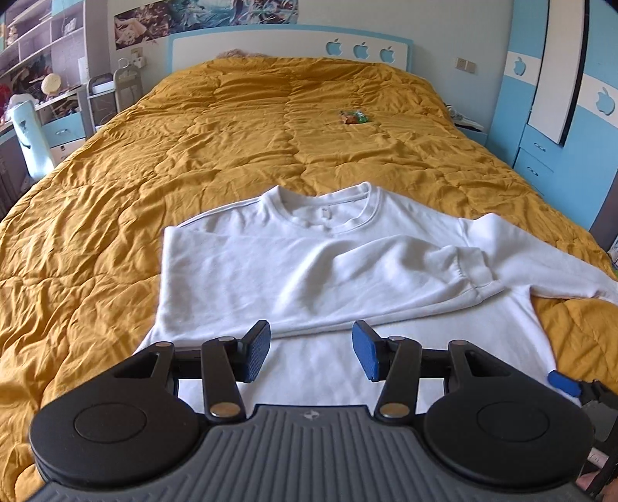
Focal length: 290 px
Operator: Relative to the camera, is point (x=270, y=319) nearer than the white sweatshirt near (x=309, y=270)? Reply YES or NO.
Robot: YES
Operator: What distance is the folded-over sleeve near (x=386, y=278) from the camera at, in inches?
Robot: 13.7 in
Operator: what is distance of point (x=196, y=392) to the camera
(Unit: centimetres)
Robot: 20.7 cm
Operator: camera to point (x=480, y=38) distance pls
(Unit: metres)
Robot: 1.346 m
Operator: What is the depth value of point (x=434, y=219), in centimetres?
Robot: 47.2 cm
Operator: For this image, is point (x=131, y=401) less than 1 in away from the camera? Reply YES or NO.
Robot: NO
